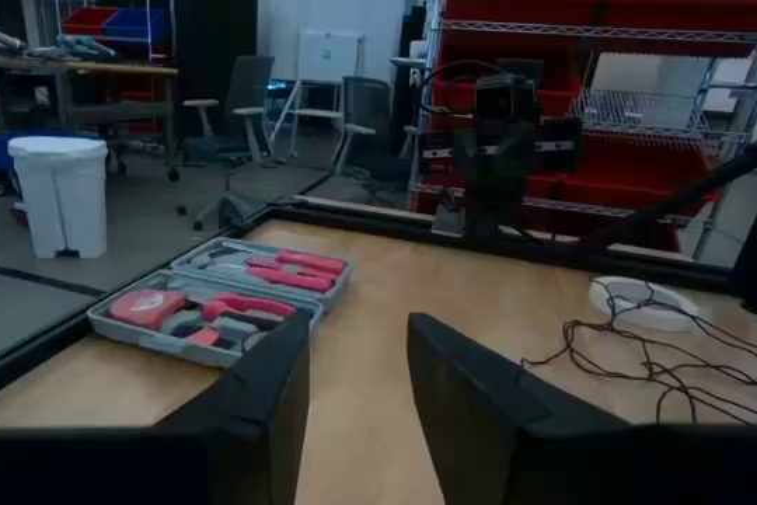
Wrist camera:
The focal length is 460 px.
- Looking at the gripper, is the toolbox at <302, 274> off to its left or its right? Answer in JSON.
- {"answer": "left"}
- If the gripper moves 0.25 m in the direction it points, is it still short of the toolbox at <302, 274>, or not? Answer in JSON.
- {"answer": true}
